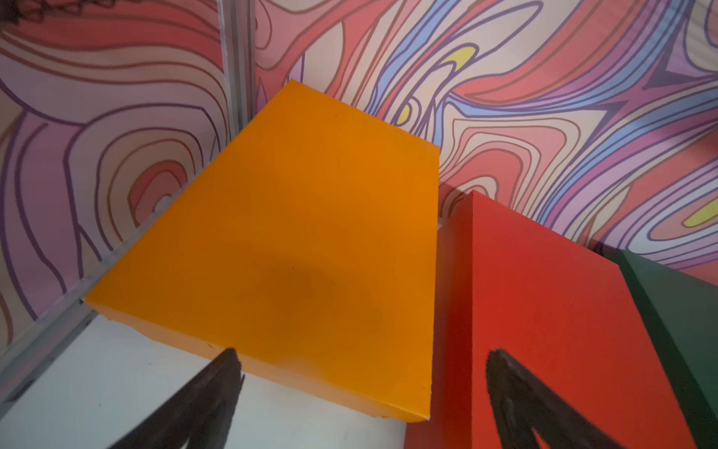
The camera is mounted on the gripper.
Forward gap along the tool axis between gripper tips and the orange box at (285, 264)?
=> Around 11.4 centimetres forward.
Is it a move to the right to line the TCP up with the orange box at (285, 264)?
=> no
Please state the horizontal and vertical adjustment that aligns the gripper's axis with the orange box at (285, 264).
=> Shift 6.4 centimetres left and 4.0 centimetres down.
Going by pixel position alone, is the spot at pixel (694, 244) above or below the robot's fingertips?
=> The spot at pixel (694, 244) appears above the robot's fingertips in the image.
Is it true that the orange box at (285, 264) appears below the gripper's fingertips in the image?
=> No.
